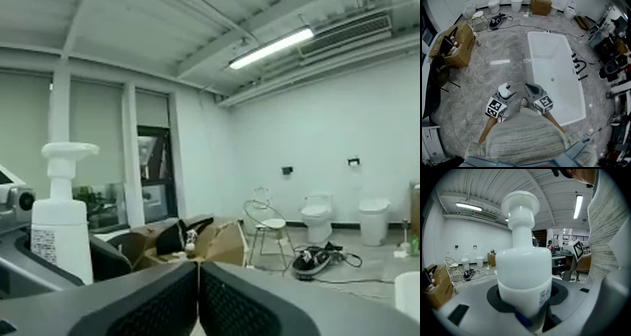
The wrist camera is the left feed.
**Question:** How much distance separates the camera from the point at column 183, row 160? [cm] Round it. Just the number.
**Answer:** 329

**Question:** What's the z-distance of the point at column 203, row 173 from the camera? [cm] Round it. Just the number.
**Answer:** 356

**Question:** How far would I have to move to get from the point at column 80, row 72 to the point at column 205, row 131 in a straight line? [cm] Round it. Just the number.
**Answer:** 223

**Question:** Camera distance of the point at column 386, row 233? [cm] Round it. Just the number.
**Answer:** 213

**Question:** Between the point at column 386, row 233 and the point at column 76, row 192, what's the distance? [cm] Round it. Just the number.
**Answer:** 387

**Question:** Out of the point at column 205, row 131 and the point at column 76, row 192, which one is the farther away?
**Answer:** point at column 205, row 131

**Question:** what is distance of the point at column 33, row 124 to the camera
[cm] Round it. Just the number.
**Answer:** 188

